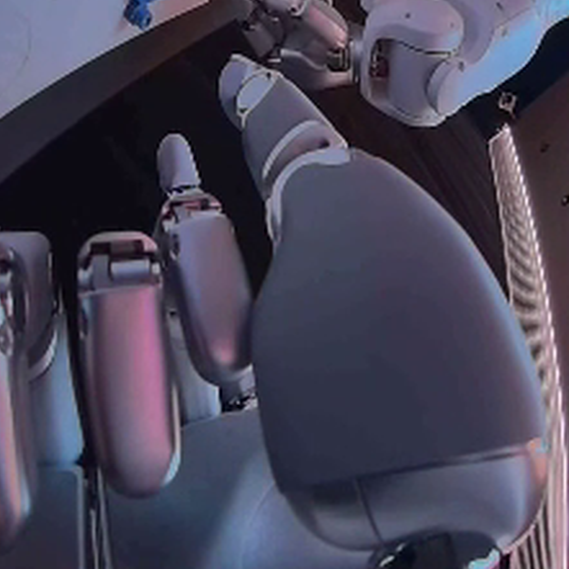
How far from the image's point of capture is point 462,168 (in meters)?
2.004

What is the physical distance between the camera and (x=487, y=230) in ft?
6.489

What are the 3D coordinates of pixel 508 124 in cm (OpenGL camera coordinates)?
(182.9, 95.8, -233.8)

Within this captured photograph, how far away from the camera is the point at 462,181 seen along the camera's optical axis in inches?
76.75

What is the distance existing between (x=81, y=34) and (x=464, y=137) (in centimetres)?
252.9

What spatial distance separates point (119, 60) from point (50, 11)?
14.9 centimetres

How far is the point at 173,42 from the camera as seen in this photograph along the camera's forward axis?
0.394 metres

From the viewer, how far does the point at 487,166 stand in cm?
229.9

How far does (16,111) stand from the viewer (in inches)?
8.36

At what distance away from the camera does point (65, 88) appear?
0.839 ft

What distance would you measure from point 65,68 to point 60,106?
54mm

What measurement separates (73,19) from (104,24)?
0.146 feet

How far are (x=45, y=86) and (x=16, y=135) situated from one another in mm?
49

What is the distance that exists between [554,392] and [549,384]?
0.038m

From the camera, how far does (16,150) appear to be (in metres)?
0.245

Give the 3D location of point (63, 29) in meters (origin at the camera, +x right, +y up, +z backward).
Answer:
(-0.163, 0.143, -0.191)

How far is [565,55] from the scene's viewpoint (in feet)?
6.594

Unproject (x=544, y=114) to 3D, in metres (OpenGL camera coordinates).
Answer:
(2.048, 0.964, -2.120)
